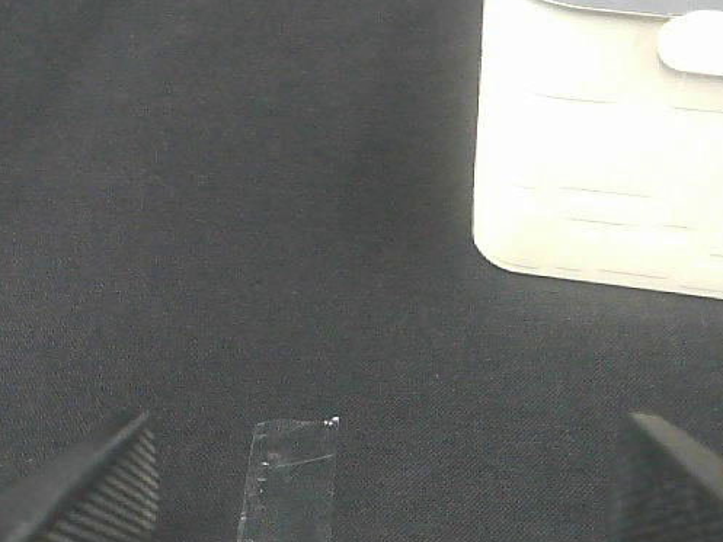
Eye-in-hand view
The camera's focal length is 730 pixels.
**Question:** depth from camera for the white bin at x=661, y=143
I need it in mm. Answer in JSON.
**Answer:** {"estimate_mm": 337}

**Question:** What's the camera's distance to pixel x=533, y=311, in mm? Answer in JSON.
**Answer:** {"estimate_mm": 425}

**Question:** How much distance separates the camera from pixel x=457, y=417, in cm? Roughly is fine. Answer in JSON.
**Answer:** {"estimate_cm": 38}

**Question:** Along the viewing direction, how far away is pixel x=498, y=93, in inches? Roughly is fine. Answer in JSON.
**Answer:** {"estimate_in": 14}

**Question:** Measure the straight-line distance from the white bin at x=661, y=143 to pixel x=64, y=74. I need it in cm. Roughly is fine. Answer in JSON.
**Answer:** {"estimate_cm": 45}

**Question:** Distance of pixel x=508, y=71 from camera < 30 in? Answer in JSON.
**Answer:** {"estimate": true}

